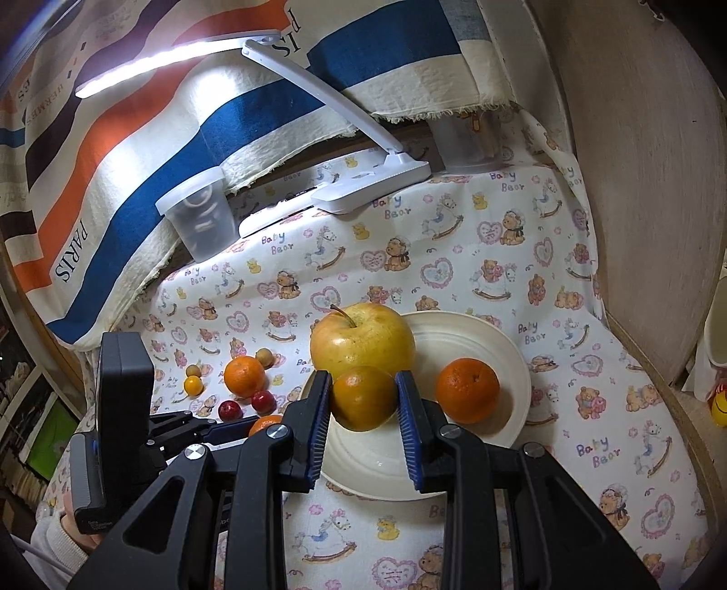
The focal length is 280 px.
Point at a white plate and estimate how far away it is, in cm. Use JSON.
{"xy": [367, 464], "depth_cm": 18.6}
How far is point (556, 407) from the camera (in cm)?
17.9
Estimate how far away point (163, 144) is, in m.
0.279
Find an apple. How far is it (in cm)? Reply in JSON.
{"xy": [359, 335], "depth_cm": 20.8}
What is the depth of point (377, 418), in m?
0.101
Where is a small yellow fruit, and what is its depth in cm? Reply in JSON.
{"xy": [193, 384], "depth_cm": 31.6}
